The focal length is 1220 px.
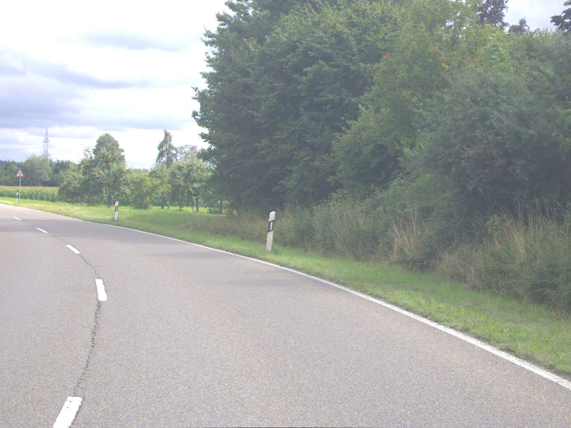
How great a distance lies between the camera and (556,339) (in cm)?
1257

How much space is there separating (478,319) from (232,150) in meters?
32.7

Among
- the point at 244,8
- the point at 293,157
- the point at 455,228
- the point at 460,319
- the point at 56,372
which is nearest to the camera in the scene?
the point at 56,372

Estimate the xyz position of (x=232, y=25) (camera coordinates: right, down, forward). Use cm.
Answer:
(-197, -698, 4555)

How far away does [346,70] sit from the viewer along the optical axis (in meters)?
35.4

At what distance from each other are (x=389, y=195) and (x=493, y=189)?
7.64 meters

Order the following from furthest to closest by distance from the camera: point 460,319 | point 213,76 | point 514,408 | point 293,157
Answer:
point 213,76 > point 293,157 > point 460,319 > point 514,408

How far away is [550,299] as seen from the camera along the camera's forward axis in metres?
16.6

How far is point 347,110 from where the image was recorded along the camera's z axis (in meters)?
35.6

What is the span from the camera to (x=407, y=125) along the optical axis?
29.4 meters

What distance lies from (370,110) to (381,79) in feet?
3.32

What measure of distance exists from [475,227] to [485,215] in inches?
32.8

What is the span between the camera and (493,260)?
1902 cm

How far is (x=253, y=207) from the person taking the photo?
154ft

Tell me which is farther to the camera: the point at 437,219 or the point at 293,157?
the point at 293,157

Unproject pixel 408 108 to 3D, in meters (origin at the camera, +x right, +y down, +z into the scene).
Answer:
(2.99, -2.55, 29.72)

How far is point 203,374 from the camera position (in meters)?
10.4

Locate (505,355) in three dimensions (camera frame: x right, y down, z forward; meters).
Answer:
(2.06, 1.32, 11.50)

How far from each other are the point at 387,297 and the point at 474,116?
4227 millimetres

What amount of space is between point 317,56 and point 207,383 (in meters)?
29.3

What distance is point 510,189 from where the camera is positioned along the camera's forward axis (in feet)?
65.1

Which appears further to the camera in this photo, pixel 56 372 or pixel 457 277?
pixel 457 277

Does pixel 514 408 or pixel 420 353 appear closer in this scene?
pixel 514 408
